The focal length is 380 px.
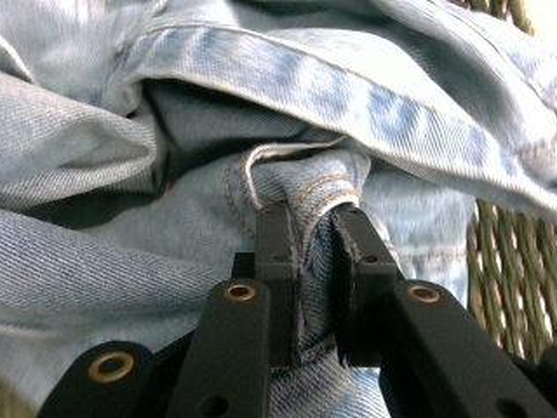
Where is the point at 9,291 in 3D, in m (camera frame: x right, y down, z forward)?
(-0.066, 0.020, 0.091)

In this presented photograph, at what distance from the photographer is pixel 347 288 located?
0.079 metres

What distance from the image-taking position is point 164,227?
0.414 feet

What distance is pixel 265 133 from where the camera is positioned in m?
0.118

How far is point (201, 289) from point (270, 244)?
26 millimetres

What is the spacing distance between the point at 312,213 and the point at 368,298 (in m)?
0.027

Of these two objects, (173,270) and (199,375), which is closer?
(199,375)

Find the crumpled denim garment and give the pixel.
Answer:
(169, 262)

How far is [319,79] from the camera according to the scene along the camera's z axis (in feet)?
0.345

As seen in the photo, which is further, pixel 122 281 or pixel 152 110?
pixel 152 110

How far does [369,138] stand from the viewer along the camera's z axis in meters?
0.107

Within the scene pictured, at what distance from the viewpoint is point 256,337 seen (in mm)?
60

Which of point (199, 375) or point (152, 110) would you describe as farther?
point (152, 110)

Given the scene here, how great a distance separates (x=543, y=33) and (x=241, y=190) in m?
0.404

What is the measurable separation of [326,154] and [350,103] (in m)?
0.016

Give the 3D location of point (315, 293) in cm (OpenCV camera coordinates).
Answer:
(0.9, 2.0, 9.0)

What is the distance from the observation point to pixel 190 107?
129 mm

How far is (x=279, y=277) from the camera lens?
0.076 meters
